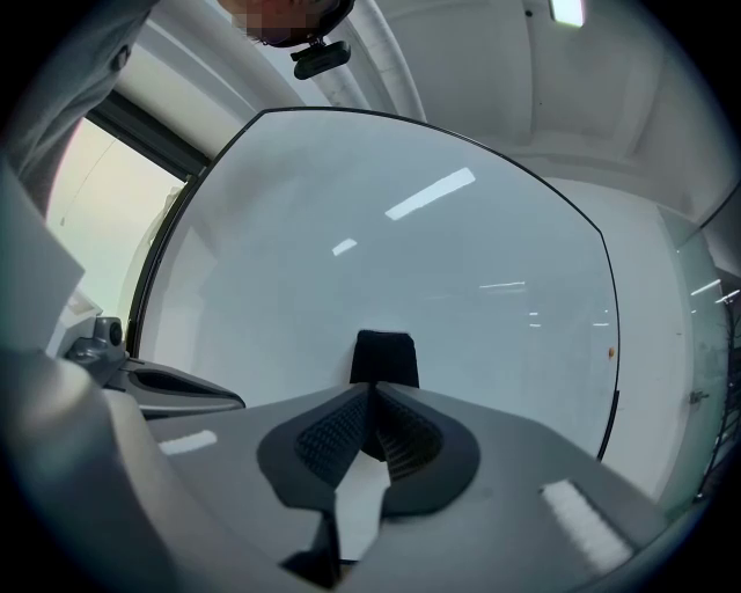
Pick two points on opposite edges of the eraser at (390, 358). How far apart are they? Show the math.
True size ≈ 6.0 cm
Opposite edges: (353, 356), (416, 360)
Apparent size = √((416 − 353)² + (360 − 356)²) = 63 px
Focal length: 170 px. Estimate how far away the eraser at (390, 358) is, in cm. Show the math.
Distance = focal length × true size / apparent size = 170 × 6.0 / 63 = 16.2 cm
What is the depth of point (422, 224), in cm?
24.1
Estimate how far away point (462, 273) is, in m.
0.228
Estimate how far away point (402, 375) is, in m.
0.152
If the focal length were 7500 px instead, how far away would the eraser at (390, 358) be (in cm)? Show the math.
Distance = focal length × true size / apparent size = 7500 × 6.0 / 63 = 714.3 cm
